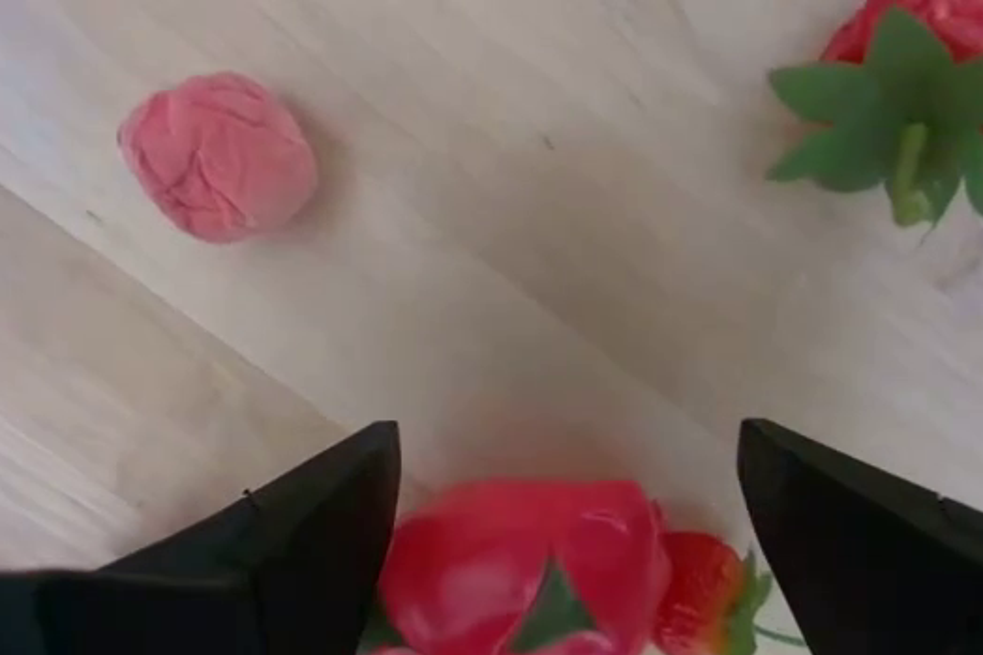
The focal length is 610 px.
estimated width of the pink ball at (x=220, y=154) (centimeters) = 2.6
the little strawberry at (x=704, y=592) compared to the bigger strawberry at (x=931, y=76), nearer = bigger strawberry
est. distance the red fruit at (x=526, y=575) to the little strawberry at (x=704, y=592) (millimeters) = 48
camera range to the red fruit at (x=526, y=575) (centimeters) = 8.7
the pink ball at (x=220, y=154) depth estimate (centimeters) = 9.5
